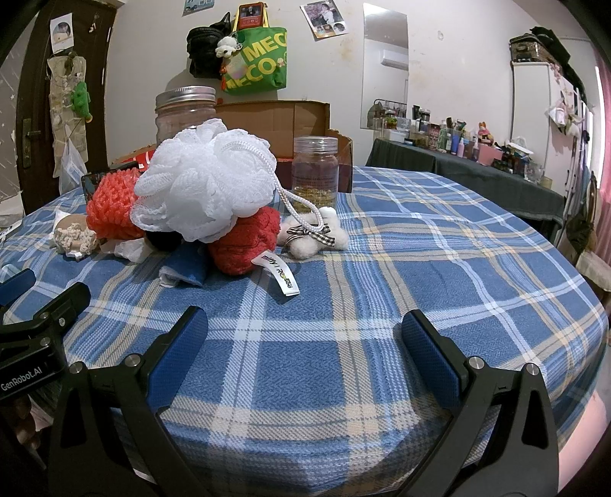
Comparing how far the open cardboard box at pixel (283, 119) and the spot at (231, 92) are from the camera, the nearer is the open cardboard box at pixel (283, 119).
Comparing how far the small jar at pixel (314, 172) and the spot at (210, 325) are from the camera, the nearer is the spot at (210, 325).
Comparing how far the spot at (478, 125) and the white label at pixel (281, 277) are from the camera, the nearer is the white label at pixel (281, 277).
Comparing how far the checked bow at pixel (312, 235) and the folded blue cloth at pixel (187, 268) are from the camera, the nearer is the folded blue cloth.
Comparing how far the spot at (472, 218) and the spot at (340, 270) are from the camera, the nearer is the spot at (340, 270).
The distance between the lens and the spot at (311, 264) is 0.16 m.
A straight line from the open cardboard box at pixel (283, 119) to the white label at pixel (281, 277) would be 0.46 m long.
